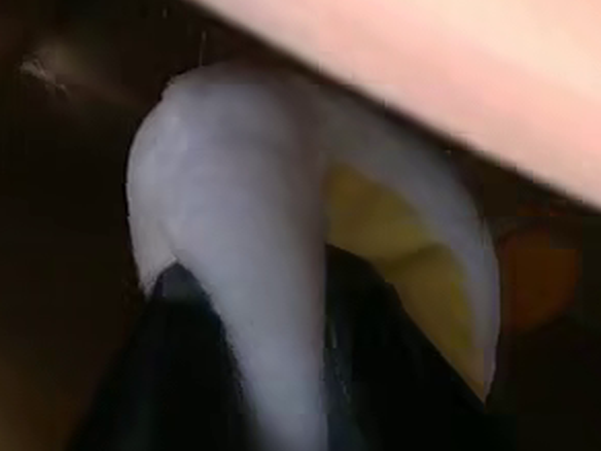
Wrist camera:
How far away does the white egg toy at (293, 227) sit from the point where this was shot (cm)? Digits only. 8.0
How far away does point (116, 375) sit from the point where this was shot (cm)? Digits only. 6.8
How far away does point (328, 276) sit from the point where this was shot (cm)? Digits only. 7.8
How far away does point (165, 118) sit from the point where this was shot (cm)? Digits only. 8.9
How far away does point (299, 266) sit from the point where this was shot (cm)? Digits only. 7.7
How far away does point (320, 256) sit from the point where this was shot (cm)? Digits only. 8.0
